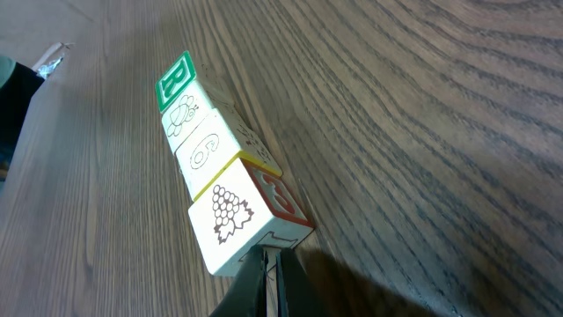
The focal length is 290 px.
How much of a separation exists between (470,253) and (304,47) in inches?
4.69

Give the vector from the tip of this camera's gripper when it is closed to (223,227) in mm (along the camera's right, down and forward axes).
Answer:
(-19, -11, 3)

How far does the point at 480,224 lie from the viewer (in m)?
0.082

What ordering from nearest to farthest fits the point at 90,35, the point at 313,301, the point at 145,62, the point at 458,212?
the point at 313,301 → the point at 458,212 → the point at 145,62 → the point at 90,35

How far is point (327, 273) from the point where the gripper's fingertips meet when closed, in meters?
0.020

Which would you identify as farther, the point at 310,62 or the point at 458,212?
the point at 310,62

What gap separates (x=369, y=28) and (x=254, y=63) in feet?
0.230

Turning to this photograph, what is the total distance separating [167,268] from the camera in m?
0.151

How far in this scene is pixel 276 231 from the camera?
0.311 feet

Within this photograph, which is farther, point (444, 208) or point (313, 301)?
point (444, 208)

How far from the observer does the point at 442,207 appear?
8.9cm

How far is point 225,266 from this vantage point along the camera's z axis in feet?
0.305

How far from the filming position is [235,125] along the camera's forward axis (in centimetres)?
12.9

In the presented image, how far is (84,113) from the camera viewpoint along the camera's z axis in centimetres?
32.7

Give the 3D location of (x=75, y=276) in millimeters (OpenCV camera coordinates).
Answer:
(-147, 87, 204)

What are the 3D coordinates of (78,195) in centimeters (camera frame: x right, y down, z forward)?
(-17.9, 3.4, 25.2)

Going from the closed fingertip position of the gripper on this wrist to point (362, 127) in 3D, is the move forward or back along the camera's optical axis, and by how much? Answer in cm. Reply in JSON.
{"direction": "forward", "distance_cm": 2.1}

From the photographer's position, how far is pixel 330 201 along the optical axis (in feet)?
0.367

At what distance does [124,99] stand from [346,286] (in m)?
0.266

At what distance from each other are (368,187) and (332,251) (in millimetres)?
27

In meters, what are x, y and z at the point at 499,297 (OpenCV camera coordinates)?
(0.058, 0.037, 0.074)

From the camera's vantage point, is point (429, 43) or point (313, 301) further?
point (429, 43)

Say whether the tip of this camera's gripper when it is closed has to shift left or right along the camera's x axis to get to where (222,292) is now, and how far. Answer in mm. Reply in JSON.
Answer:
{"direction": "left", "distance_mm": 25}

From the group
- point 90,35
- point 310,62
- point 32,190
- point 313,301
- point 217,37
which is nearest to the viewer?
point 313,301

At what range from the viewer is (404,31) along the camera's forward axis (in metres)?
0.121

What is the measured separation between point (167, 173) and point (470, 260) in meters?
0.164

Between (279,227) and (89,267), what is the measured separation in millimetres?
178
